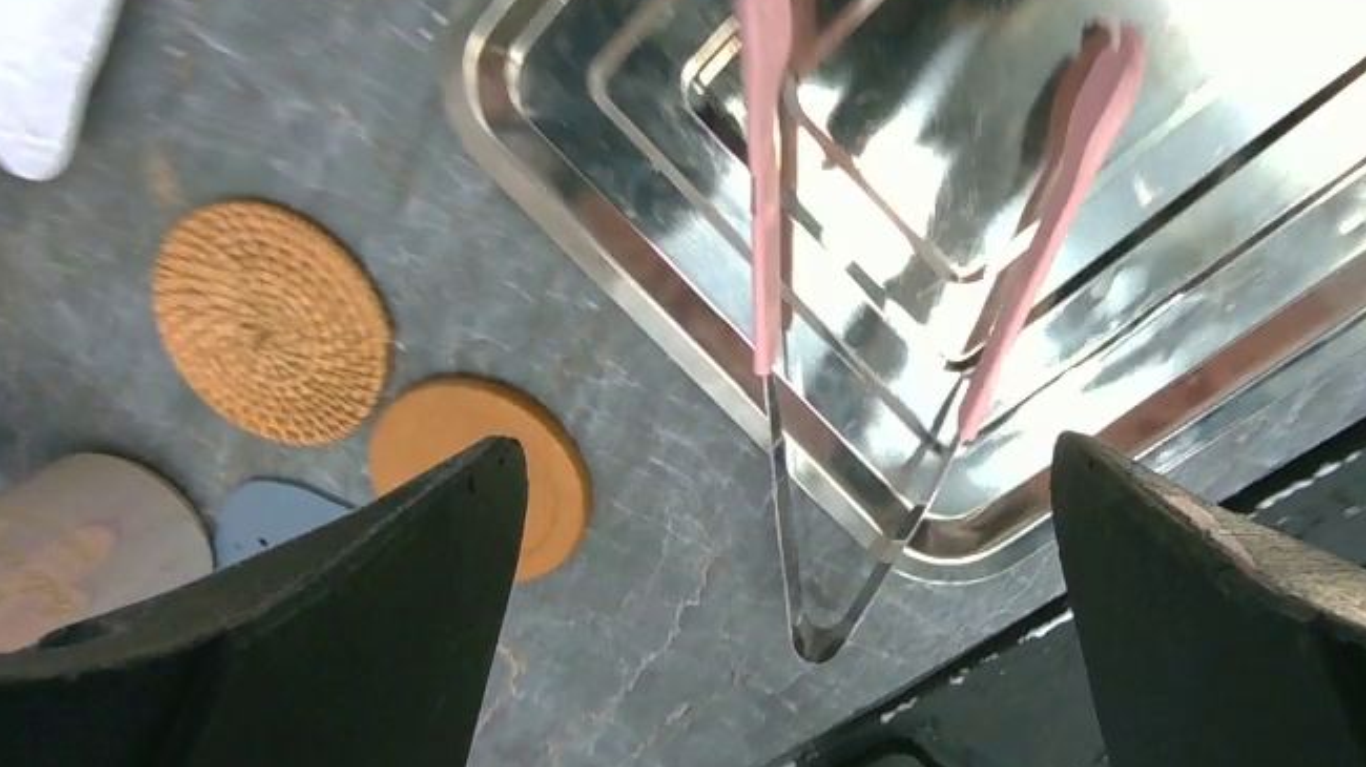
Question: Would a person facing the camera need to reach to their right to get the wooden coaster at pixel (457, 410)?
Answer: yes

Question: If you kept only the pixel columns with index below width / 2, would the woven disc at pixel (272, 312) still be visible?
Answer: yes

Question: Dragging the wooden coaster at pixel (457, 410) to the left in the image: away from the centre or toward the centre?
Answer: away from the centre

